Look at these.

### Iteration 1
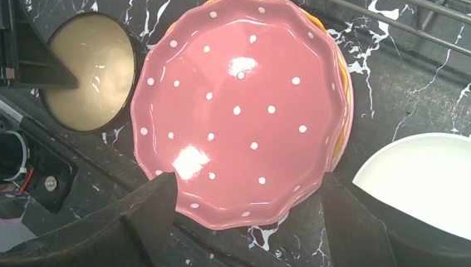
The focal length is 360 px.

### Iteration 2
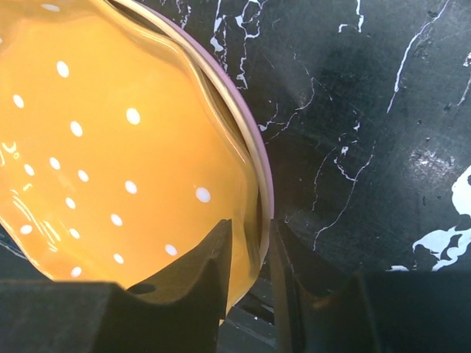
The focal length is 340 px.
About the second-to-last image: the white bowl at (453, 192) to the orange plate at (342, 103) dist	9.3 centimeters
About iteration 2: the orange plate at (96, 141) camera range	18.5 centimeters
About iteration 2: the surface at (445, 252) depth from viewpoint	17.1 centimeters
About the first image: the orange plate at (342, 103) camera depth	25.6 centimeters
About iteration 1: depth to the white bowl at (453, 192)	22.4 centimeters
